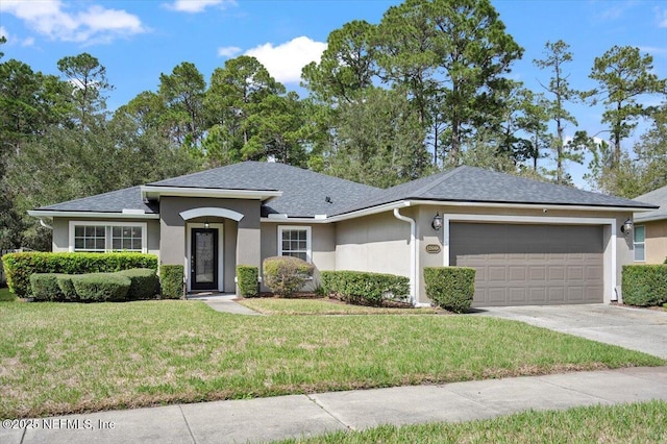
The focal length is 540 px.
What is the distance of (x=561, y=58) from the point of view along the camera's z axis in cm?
3747

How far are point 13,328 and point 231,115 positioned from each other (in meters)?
33.8

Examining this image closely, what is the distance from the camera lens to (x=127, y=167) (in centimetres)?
2716

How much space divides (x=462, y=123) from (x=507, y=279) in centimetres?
2402

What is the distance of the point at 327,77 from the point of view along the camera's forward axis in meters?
37.5

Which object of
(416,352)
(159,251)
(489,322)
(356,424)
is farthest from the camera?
(159,251)

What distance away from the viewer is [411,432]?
15.0 feet

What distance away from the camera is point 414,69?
34656 millimetres

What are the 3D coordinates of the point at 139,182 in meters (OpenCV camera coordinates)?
(-9.70, -1.95, 27.19)

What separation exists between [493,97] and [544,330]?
28336 millimetres

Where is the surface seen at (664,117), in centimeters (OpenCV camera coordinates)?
(2020, -639, 3325)

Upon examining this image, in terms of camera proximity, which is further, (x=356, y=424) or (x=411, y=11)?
(x=411, y=11)

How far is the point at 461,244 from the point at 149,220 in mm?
9960

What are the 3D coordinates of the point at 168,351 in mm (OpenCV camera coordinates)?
(-2229, 1751, 7352)

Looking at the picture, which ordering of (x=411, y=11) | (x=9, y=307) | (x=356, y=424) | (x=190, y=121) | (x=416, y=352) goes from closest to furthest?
1. (x=356, y=424)
2. (x=416, y=352)
3. (x=9, y=307)
4. (x=411, y=11)
5. (x=190, y=121)

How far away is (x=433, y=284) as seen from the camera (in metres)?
13.0

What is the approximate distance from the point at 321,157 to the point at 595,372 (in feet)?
99.7

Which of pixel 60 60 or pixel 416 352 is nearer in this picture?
pixel 416 352

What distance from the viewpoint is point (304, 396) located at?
573 cm

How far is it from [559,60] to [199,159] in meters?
25.6

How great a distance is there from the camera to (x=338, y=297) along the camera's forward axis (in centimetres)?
1602

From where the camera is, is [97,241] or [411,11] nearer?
[97,241]

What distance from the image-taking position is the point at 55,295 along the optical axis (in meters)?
14.4
